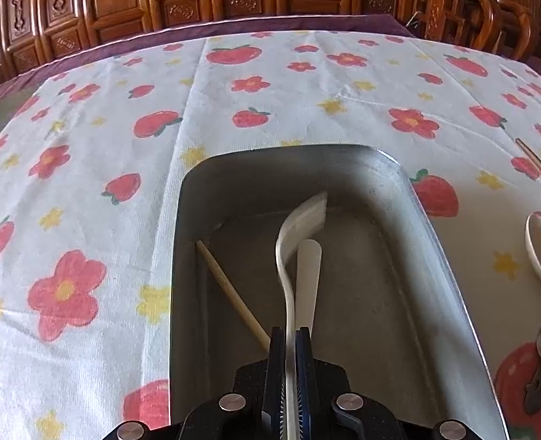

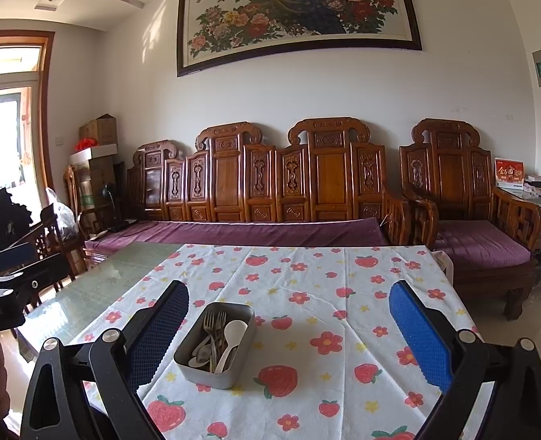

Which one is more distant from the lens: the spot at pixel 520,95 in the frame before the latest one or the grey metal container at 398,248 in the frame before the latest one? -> the spot at pixel 520,95 in the frame before the latest one
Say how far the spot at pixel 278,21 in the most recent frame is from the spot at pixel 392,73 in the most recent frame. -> 856 mm
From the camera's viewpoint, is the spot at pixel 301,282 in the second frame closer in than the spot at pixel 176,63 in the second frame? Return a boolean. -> true
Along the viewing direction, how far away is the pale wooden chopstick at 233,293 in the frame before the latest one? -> 180 mm
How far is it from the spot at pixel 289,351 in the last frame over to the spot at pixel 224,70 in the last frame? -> 1780 mm
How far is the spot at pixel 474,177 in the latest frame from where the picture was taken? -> 1195 mm
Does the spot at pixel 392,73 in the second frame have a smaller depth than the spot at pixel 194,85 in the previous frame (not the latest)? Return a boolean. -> false
